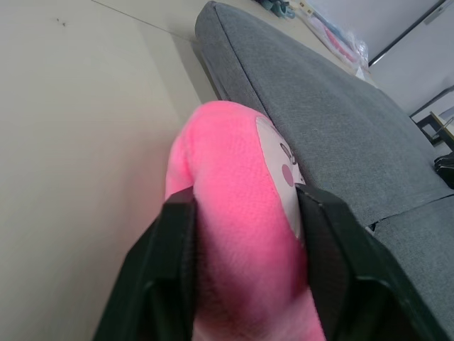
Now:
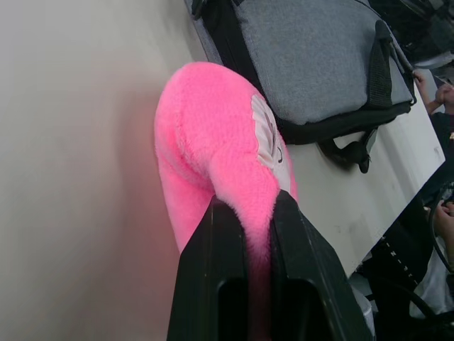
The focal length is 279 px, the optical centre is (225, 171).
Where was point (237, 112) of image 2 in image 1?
moved
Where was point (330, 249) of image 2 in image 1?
on the gripper
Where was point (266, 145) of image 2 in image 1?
moved
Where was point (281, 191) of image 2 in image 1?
on the gripper
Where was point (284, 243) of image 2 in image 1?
on the gripper
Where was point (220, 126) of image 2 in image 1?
moved
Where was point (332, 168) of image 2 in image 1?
out of view
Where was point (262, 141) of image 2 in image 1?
moved
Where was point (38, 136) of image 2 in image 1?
out of view
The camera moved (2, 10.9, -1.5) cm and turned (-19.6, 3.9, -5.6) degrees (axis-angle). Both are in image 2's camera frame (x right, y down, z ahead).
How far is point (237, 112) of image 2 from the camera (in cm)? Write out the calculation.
Same point in image 1: it moved, so can't triangulate
Estimated depth ~ 9.4 cm
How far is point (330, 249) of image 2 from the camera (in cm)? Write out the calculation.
Same point in image 1: it moves with the camera, so can't triangulate
Estimated depth ~ 6.4 cm
